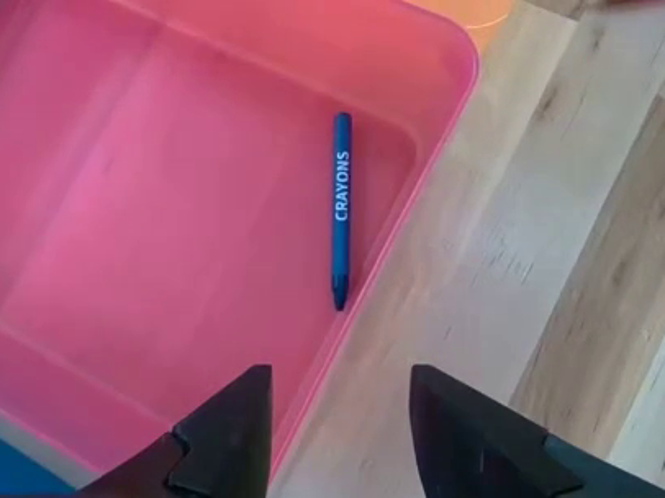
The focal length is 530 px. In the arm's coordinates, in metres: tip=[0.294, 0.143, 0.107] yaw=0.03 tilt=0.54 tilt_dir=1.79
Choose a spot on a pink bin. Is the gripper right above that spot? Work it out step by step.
Pink bin: at (63, 228)
Where the gripper would land: (359, 394)
Error right in the picture: about -0.138 m
Error up in the picture: about 0.078 m
Picture right, in the arm's axes = (cos(yaw), sin(yaw)) = (cos(0.03), sin(0.03)) = (1.000, 0.030)
Picture up, in the arm's axes = (-sin(yaw), cos(yaw)) = (-0.030, 1.000)
Move = error right * picture right + error up * picture up = -0.138 * (1.000, 0.030) + 0.078 * (-0.030, 1.000) = (-0.140, 0.074) m
Goal = tip + move = (0.294, 0.143) + (-0.140, 0.074) = (0.154, 0.217) m
Distance to move = sqrt((-0.140)^2 + 0.074^2) = 0.158 m
Lined up (within 0.02 m)? 0.158 >= 0.02, so no
